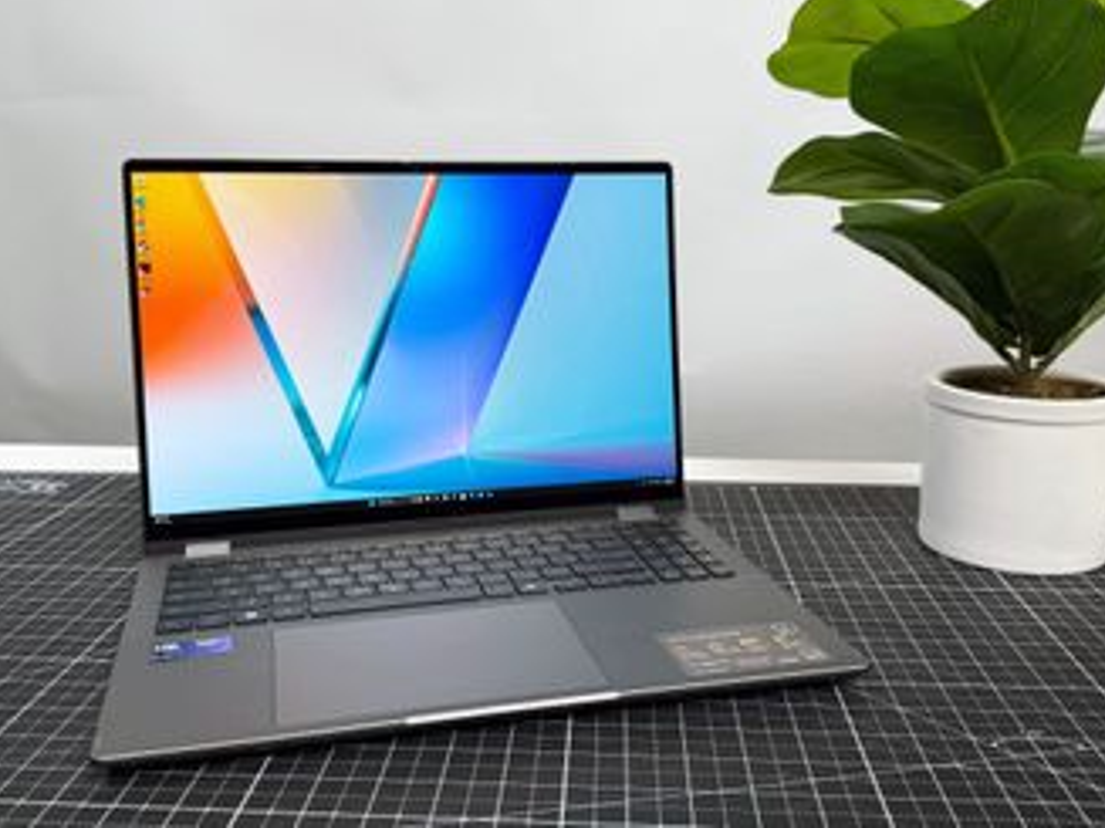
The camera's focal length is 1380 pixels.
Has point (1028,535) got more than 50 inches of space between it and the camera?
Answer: Nope
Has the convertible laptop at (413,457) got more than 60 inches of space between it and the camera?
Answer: Nope
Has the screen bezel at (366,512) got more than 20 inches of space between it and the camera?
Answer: Yep
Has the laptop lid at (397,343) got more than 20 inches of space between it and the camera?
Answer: Yep
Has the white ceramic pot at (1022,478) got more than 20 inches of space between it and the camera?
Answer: Yep
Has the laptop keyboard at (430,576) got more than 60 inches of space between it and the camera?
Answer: Nope
